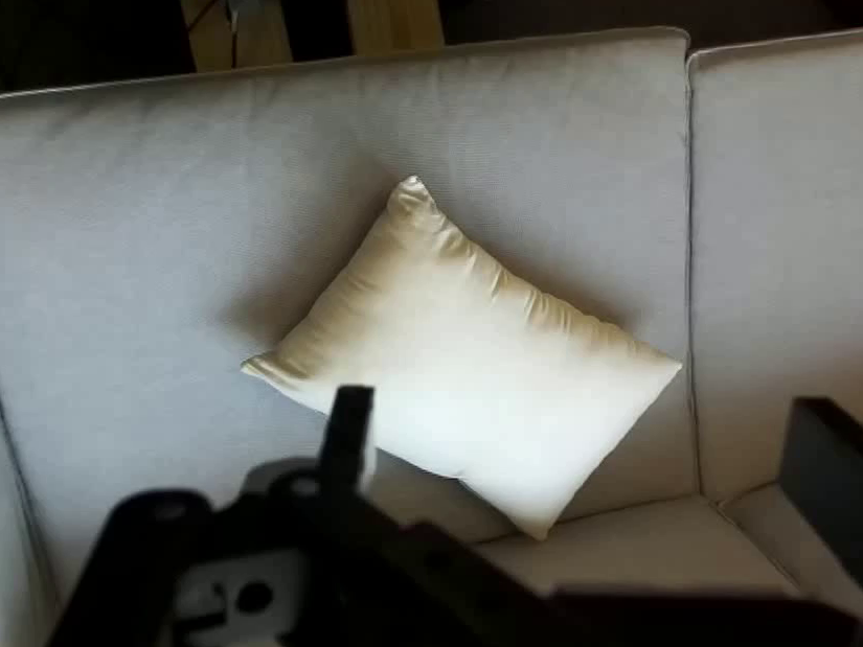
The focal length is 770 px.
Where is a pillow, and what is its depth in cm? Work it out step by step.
Location: (467, 360)
Edge pixels: (335, 278), (600, 463)
Size in the image = sqrt((600 - 335)**2 + (463 - 278)**2) = 323 px
True size ~ 36.8 cm
Distance = focal length * true size / size in the image = 770 * 36.8 / 323 = 87.7 cm
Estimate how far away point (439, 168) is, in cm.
89.5
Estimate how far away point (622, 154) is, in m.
0.950
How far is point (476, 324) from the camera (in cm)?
80.8
